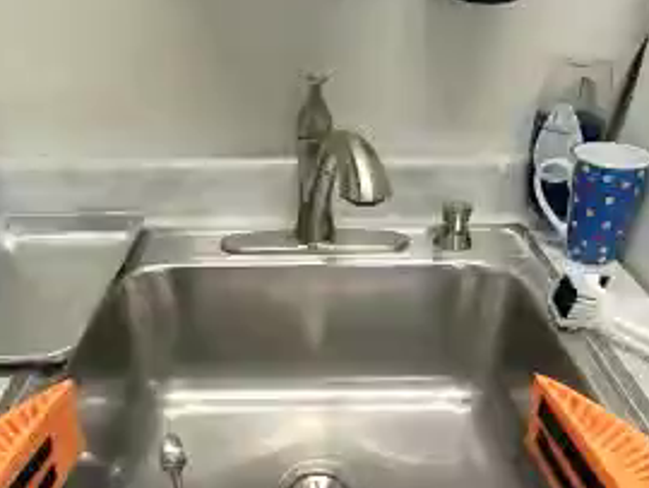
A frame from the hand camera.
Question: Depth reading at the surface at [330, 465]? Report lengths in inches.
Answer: Close to 27.2 inches.

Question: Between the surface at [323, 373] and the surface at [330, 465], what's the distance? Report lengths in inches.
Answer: I get 4.8 inches.

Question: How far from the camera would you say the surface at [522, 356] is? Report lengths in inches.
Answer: Its depth is about 25.7 inches.

